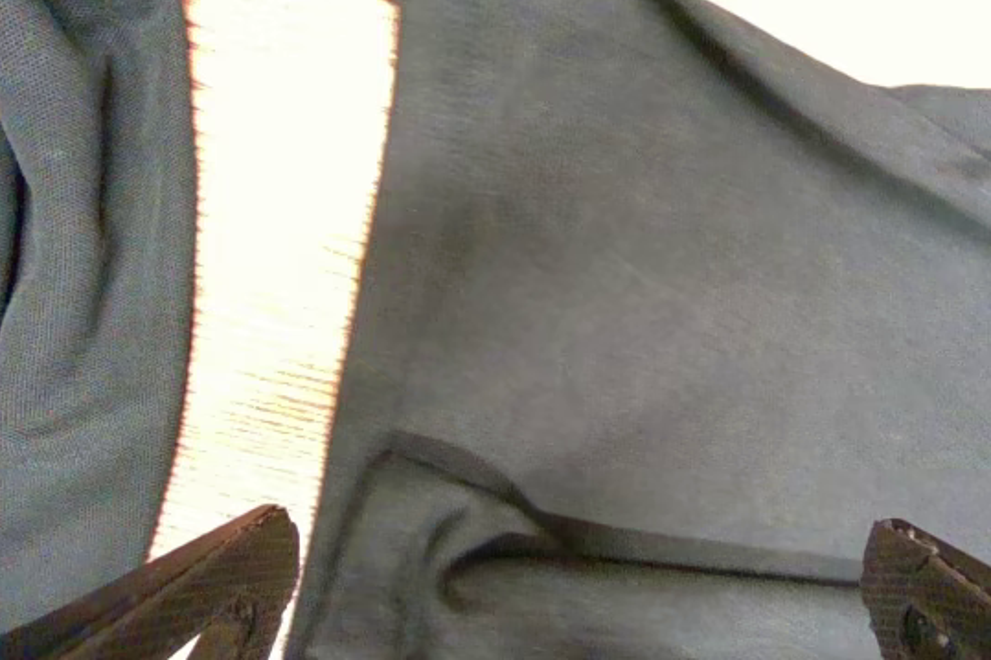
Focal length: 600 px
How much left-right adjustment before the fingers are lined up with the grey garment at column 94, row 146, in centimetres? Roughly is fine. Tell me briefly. 12 cm to the left to line up with the grey garment at column 94, row 146.
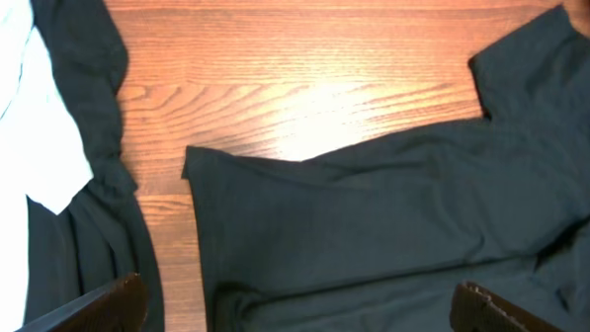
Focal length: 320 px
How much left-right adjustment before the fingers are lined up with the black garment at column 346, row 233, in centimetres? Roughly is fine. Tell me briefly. 6 cm to the right to line up with the black garment at column 346, row 233.
